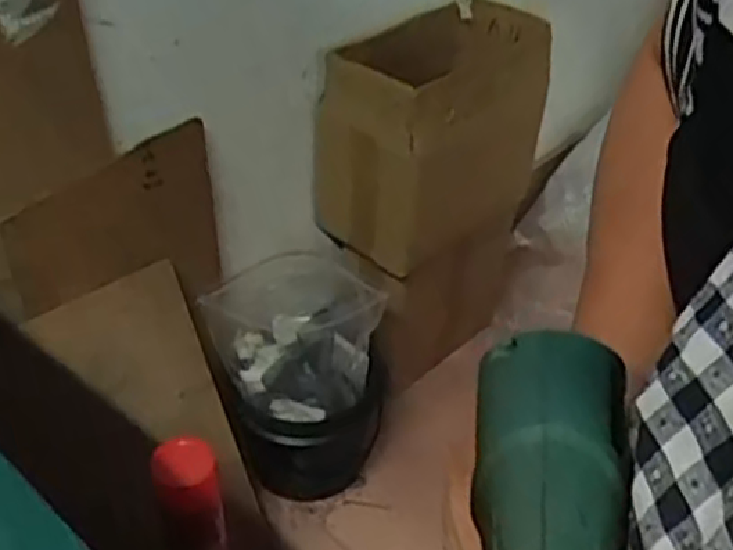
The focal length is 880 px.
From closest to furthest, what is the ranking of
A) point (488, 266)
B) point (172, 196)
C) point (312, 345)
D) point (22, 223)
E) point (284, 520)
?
1. point (22, 223)
2. point (172, 196)
3. point (312, 345)
4. point (284, 520)
5. point (488, 266)

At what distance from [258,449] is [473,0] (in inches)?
22.99

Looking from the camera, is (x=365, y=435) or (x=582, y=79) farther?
(x=582, y=79)

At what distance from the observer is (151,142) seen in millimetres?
799

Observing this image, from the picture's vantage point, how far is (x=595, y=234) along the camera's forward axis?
39.7 centimetres

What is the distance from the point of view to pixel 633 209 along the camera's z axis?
38.5 cm

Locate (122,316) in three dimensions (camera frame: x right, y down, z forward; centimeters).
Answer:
(-25.0, 4.2, 88.5)

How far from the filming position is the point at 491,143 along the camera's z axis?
1.056m

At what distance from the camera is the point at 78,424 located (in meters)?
0.910

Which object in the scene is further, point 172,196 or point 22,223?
point 172,196

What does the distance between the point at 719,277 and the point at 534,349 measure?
55 millimetres

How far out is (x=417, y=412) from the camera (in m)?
1.228

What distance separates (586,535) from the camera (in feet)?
0.728

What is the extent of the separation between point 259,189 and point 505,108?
30.4 cm

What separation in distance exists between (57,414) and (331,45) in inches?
18.66

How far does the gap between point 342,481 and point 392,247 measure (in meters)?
0.328

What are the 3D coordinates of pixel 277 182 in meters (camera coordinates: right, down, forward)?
(-0.106, -0.111, 1.049)

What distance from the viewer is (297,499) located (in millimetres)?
1132

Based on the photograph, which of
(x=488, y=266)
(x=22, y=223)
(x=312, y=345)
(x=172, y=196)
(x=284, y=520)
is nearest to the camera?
(x=22, y=223)

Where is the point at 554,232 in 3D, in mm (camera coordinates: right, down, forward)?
(294, -66, 1389)

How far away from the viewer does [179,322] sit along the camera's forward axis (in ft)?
3.028

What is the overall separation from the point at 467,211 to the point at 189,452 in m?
0.464

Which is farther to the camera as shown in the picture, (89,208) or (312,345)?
(312,345)
